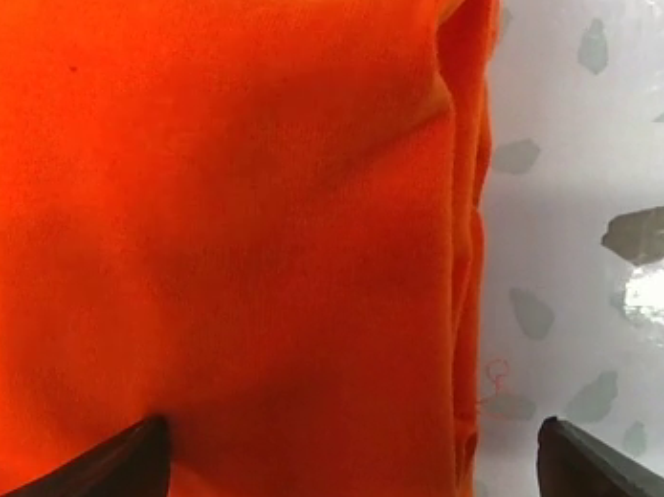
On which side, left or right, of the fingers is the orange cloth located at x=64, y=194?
left
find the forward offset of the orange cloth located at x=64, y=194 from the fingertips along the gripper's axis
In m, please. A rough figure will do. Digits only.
0.02
